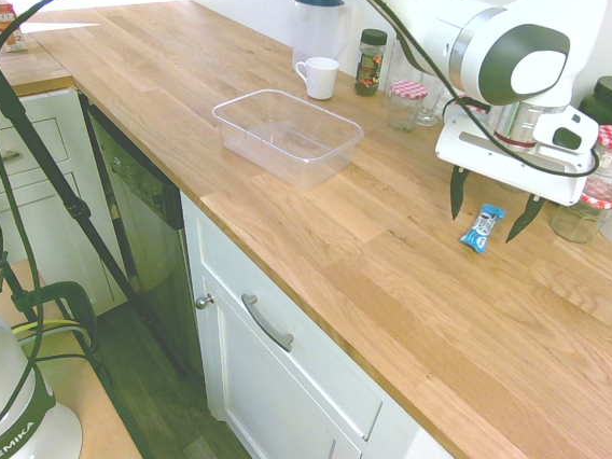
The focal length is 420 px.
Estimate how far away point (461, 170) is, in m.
0.616
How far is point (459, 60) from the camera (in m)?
0.440
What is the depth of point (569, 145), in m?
0.494
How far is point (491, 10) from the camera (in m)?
0.430
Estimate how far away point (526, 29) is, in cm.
40.2
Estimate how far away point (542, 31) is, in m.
0.407
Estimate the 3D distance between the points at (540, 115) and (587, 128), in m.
0.061
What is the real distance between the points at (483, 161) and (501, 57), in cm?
20.1
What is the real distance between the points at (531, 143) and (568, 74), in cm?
9.4
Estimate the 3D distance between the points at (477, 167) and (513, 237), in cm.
11.9
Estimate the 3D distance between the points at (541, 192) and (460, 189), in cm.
11.2
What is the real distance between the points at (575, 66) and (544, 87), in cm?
5.9
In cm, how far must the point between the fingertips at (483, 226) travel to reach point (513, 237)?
4.8
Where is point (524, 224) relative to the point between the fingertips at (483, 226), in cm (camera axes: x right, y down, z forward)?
3.7, -0.6, -5.4
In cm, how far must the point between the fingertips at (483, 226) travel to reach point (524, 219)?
6.9
